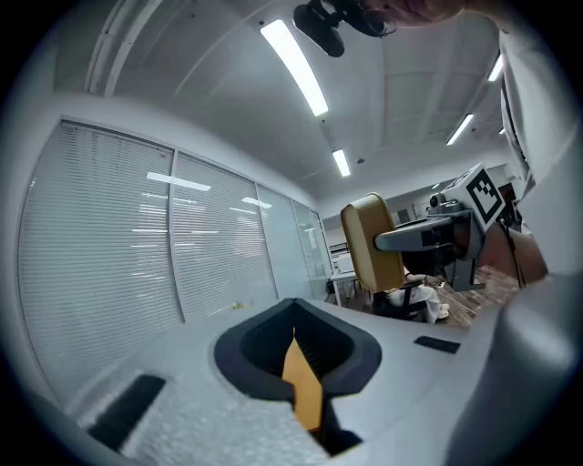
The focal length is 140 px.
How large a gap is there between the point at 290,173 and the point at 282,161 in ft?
1.086

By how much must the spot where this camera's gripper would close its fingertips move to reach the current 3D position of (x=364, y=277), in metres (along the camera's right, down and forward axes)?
(0.115, 0.023, 0.099)

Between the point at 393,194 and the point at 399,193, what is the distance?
175mm

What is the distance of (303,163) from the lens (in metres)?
3.383

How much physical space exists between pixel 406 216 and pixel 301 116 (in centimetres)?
451.9

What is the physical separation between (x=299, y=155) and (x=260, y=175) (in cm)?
155.0

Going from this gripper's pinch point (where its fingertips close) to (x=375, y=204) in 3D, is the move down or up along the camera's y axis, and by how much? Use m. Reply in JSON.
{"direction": "up", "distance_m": 0.093}

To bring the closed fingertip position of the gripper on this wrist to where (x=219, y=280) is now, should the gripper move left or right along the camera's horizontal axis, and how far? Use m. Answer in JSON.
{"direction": "left", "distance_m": 0.625}

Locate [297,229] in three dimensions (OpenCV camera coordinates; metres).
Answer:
(0.110, -0.039, 2.653)

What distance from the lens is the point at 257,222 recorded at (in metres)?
1.707

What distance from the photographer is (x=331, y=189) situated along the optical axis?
169.44 inches

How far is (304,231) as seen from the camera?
2.968 meters

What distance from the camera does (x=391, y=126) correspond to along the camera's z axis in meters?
2.404

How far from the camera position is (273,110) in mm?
1813

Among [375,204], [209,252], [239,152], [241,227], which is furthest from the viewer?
[239,152]

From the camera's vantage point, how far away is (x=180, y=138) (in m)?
0.944

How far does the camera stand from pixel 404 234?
14.4cm

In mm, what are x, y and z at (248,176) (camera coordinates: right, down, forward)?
(-584, -750, 1726)

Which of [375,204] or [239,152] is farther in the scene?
[239,152]

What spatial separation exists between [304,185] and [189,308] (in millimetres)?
3696

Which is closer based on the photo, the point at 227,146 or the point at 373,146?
the point at 227,146

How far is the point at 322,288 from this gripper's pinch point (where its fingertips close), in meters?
3.208

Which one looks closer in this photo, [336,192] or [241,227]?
[241,227]

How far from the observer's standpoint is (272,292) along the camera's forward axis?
62.31 inches

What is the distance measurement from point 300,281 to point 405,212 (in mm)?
4472

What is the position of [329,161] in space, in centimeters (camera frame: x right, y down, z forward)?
(103.8, -195.1, 349.4)

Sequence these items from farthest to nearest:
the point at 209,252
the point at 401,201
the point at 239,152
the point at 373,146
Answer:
the point at 401,201
the point at 373,146
the point at 239,152
the point at 209,252
